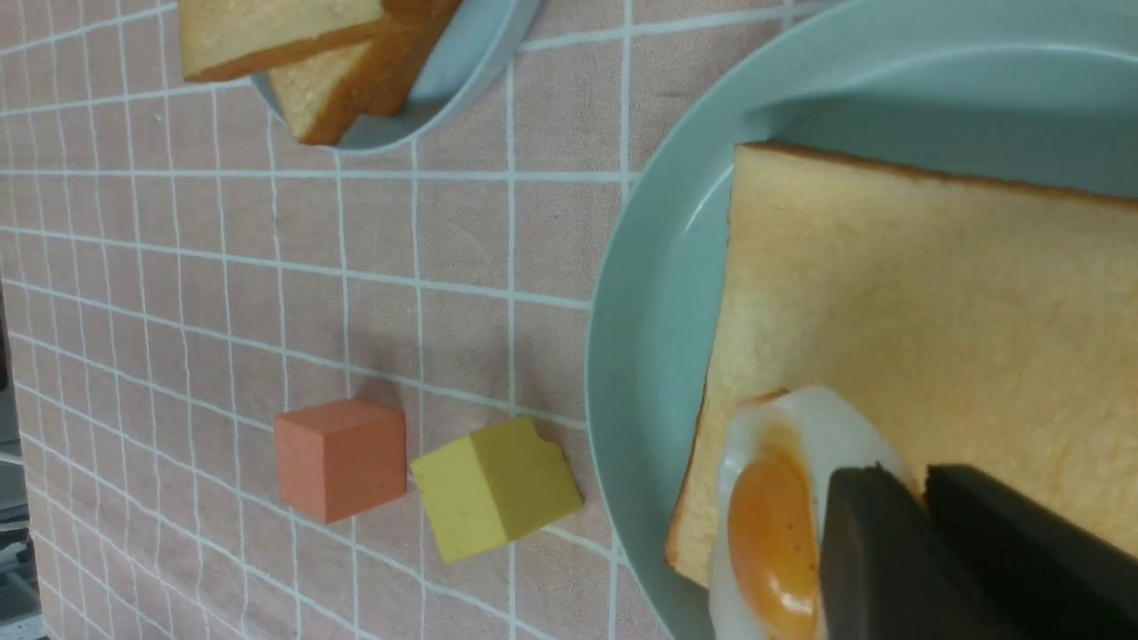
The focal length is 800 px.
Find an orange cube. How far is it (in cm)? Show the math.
Pixel: (341, 438)
Endpoints: (277, 465), (405, 456)
Size in the image = sqrt((405 - 277)^2 + (465 - 456)^2) = 128 px
Real size: about 4.8 cm
Distance from the camera = focal length * real size / size in the image = 800 * 4.8 / 128 = 30.0 cm
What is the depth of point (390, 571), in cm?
34.1
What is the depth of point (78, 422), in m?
0.552
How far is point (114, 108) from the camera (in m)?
0.452
